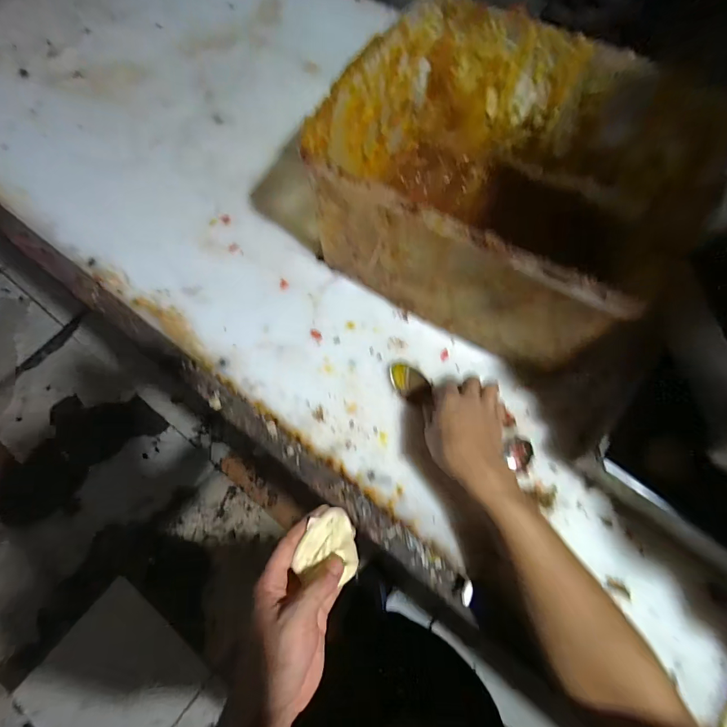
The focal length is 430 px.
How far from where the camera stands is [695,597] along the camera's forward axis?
44.5cm

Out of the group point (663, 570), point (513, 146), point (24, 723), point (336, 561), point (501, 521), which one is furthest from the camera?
point (24, 723)

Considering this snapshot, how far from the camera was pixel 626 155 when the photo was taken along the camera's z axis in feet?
1.80

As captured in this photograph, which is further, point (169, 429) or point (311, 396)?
point (169, 429)

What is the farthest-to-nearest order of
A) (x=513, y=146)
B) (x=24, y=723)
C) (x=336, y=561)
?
(x=24, y=723) → (x=513, y=146) → (x=336, y=561)

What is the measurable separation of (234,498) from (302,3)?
1278 mm

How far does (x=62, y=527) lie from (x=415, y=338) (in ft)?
4.84

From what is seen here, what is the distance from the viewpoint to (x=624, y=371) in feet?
1.73

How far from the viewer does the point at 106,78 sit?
745 millimetres

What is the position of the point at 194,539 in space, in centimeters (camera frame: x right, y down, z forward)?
(-53.7, 55.7, 131.4)

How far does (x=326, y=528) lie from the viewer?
0.34 meters

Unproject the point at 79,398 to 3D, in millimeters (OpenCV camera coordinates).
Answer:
(-1062, 133, 1556)

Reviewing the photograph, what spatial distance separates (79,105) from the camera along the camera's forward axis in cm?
72.2

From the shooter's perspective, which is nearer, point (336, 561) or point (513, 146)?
point (336, 561)

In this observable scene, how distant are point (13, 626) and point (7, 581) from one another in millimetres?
143

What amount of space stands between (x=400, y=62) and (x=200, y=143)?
334 mm

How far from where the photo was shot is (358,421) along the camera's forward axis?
509 millimetres

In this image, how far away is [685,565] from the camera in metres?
0.45

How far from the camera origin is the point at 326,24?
0.79 meters

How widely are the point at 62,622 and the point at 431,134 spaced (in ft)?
5.37

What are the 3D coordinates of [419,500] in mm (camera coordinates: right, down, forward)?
(60, 153, 475)

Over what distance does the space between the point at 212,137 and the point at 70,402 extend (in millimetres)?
1326

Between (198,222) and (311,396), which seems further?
(198,222)
